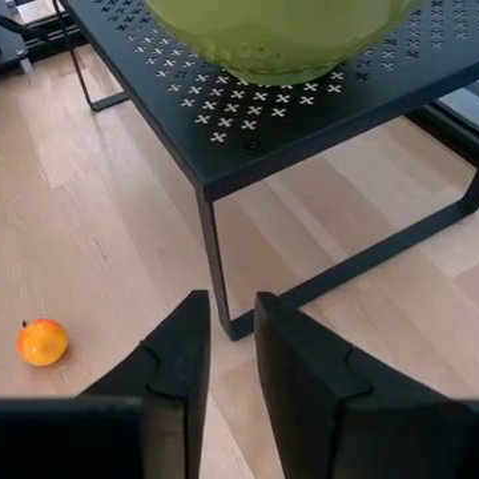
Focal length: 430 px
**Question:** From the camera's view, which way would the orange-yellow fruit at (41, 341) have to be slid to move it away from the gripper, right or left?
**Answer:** left

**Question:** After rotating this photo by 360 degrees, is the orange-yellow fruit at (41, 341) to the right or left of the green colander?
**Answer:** left

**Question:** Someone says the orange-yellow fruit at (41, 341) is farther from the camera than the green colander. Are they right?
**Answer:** yes

